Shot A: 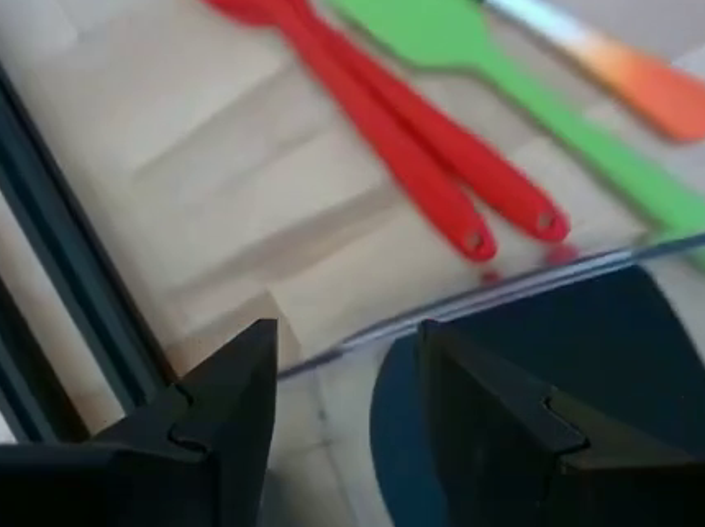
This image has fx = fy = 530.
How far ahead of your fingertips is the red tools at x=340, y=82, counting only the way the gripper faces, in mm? 125
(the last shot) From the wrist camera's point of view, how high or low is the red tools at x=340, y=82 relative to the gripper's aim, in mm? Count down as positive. -46
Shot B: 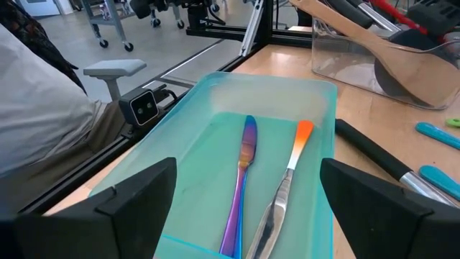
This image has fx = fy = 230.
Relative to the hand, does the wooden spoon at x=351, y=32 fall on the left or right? right
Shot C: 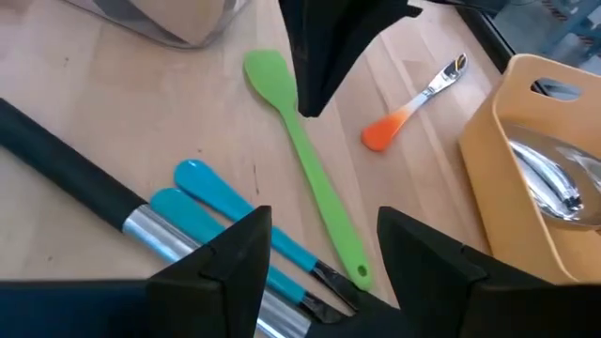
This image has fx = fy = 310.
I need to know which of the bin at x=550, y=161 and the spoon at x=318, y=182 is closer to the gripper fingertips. spoon
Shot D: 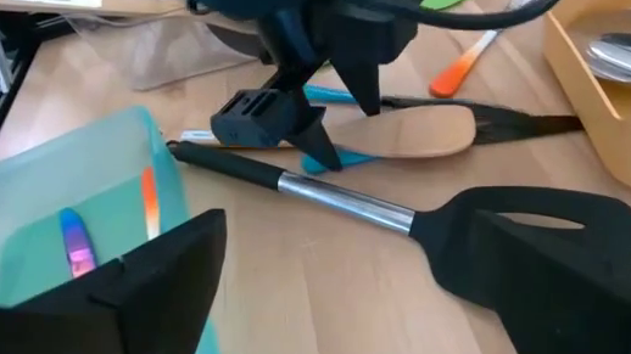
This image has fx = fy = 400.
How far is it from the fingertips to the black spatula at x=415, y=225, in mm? 176
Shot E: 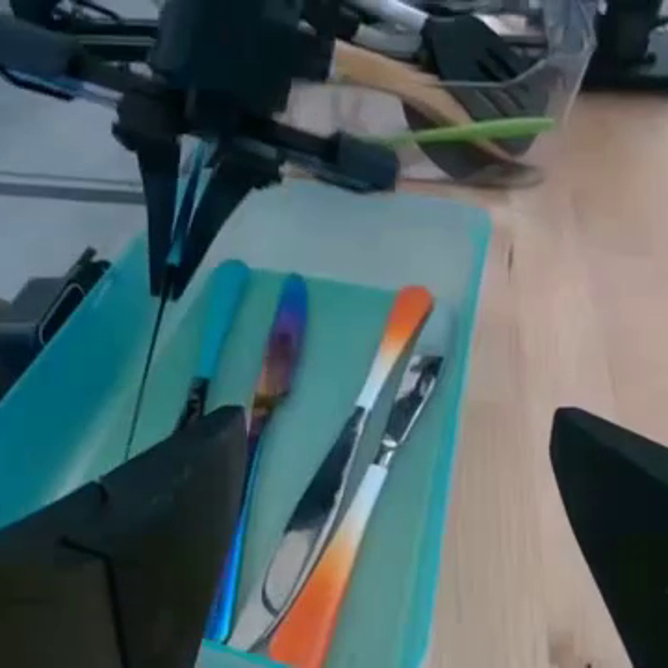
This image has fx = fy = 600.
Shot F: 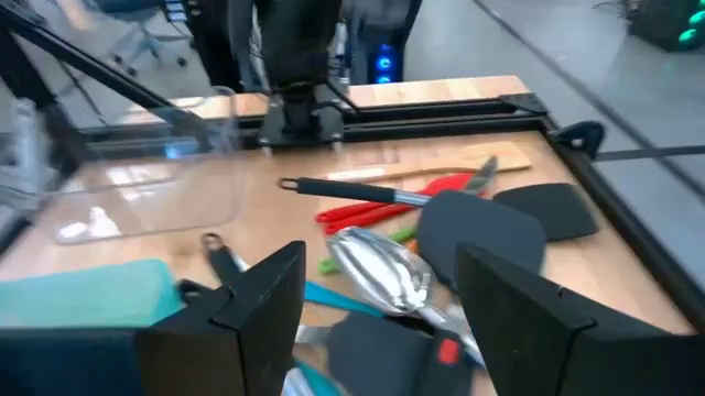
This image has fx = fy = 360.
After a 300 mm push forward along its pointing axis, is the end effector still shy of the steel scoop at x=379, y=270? no
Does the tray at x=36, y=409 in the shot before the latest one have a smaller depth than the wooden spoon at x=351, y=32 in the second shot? yes
